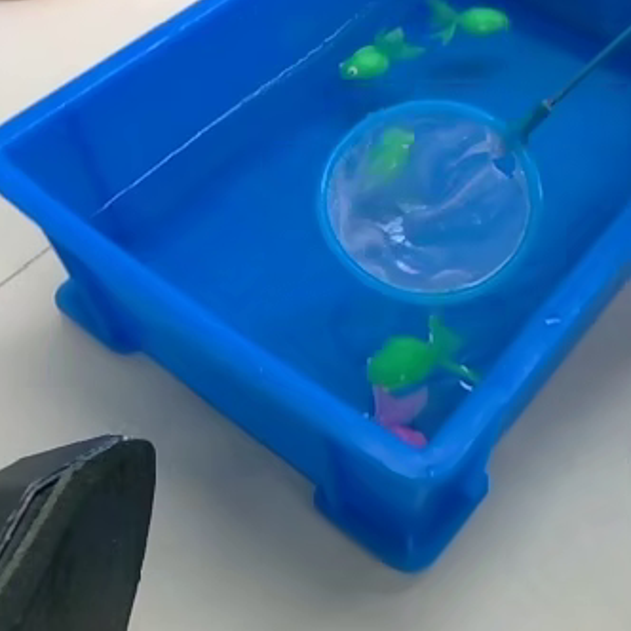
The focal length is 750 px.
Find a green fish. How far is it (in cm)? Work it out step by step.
Position in the image: (479, 19)
Edges: (432, 18), (499, 31)
Size in the image = sqrt((499 - 432)^2 + (31 - 18)^2) = 68 px
Real size: about 3.2 cm
Depth = focal length * real size / size in the image = 750 * 3.2 / 68 = 35.3 cm
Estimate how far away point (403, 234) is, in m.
0.260
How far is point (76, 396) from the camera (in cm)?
26.6
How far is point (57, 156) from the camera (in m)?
0.246
